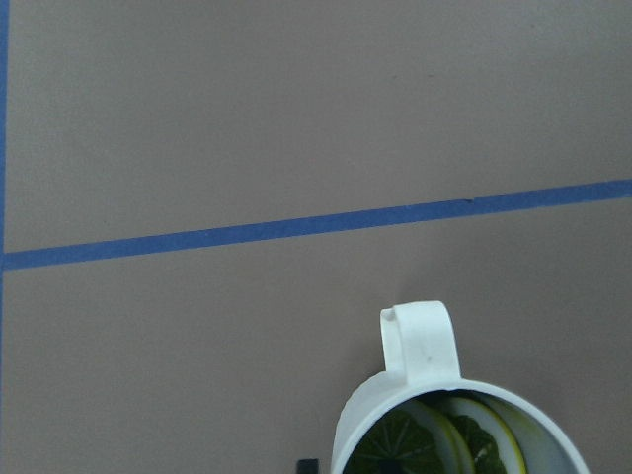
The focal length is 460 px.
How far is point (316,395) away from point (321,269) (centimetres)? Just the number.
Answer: 6.6
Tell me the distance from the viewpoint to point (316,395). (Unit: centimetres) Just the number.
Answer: 23.9
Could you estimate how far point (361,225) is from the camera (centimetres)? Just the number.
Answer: 25.4
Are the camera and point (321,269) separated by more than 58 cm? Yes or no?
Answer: no
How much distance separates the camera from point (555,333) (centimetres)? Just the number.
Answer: 23.8
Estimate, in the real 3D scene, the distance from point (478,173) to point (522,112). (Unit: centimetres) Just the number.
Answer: 4.5
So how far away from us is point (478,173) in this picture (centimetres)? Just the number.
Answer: 25.6
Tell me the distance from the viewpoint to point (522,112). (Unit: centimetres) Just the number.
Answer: 26.1
